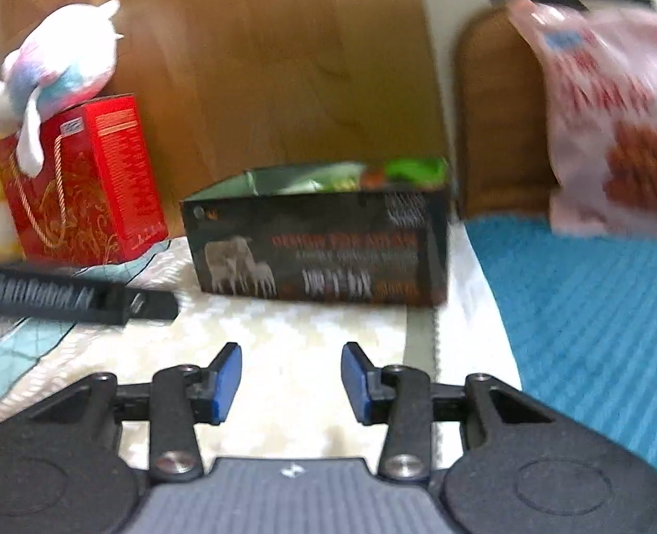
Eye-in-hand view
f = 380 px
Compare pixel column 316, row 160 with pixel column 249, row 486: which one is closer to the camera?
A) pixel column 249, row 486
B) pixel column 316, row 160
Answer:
A)
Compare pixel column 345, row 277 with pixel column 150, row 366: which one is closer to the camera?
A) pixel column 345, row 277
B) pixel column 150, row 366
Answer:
B)
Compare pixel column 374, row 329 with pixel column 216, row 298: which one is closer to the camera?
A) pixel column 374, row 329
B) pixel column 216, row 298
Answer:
A)
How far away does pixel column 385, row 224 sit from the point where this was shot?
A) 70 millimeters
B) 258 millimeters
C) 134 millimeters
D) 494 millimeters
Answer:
B)
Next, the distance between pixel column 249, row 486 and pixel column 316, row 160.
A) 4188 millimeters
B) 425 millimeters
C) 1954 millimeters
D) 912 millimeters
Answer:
B)
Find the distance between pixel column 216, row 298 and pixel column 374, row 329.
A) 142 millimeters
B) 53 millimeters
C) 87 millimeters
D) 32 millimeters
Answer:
A)
